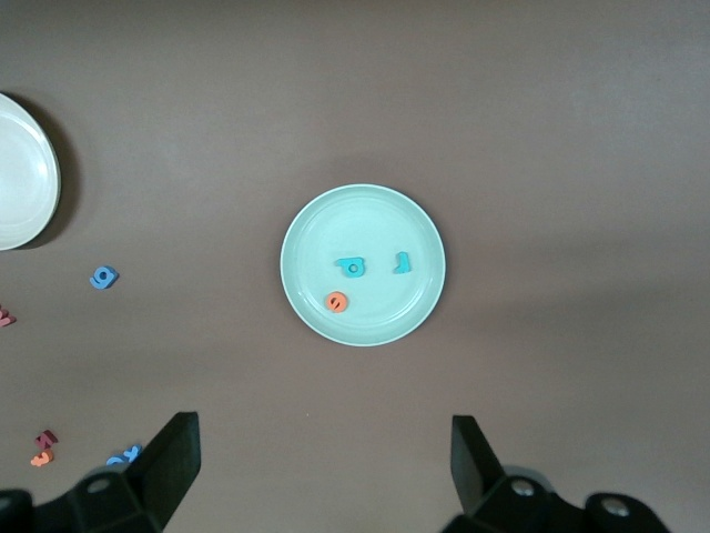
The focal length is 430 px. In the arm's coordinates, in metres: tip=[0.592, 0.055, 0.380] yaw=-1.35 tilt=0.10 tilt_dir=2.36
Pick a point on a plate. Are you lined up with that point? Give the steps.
Plate: pixel (363, 261)
Spot straight below the gripper: (372, 264)
Offset right in the image ~ -0.012 m
Offset up in the image ~ 0.004 m
Image right, in the arm's axes = (cos(yaw), sin(yaw)) = (cos(-1.35), sin(-1.35)) = (0.219, -0.976)
Image up, in the arm's axes = (-sin(yaw), cos(yaw)) = (0.976, 0.219)
Move = offset right * image right + offset up * image up = -0.012 * (0.219, -0.976) + 0.004 * (0.976, 0.219) = (0.001, 0.013) m
Target = tip + move = (0.592, 0.055) + (0.001, 0.013) = (0.593, 0.068) m
Length of the move = sqrt(0.001**2 + 0.013**2) = 0.013 m
Lined up (within 0.02 m)? 0.013 < 0.02, so yes
